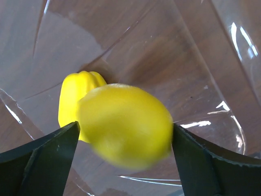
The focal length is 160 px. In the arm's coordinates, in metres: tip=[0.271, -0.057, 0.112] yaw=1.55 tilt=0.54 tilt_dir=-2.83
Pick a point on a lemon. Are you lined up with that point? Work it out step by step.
Lemon: pixel (126, 124)
Where the gripper would land: (124, 125)
Gap right in the picture ≈ 0.008 m
Gap up in the picture ≈ 0.015 m
Picture right, in the arm's axes = (cos(yaw), sin(yaw)) = (cos(1.55), sin(1.55)) = (0.021, 1.000)
Picture up, in the arm's axes = (-sin(yaw), cos(yaw)) = (-1.000, 0.021)
Move = gap right × picture right + gap up × picture up = 0.008 × (0.021, 1.000) + 0.015 × (-1.000, 0.021) = (-0.015, 0.008) m
Target = tip + move = (0.271, -0.057) + (-0.015, 0.008) = (0.256, -0.049) m
Distance to move = √((-0.015)² + 0.008²) = 0.017 m
Lined up (within 0.02 m)? 0.017 < 0.02, so yes
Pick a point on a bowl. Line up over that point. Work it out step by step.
Bowl: pixel (240, 36)
Where the gripper would land: (124, 125)
Gap right in the picture ≈ 0.124 m
Gap up in the picture ≈ 0.083 m
Picture right, in the arm's axes = (cos(yaw), sin(yaw)) = (cos(1.55), sin(1.55)) = (0.021, 1.000)
Picture up, in the arm's axes = (-sin(yaw), cos(yaw)) = (-1.000, 0.021)
Move = gap right × picture right + gap up × picture up = 0.124 × (0.021, 1.000) + 0.083 × (-1.000, 0.021) = (-0.080, 0.126) m
Target = tip + move = (0.271, -0.057) + (-0.080, 0.126) = (0.191, 0.069) m
Distance to move = √((-0.080)² + 0.126²) = 0.149 m
Already lined up (within 0.02 m)? 0.149 ≥ 0.02, so no
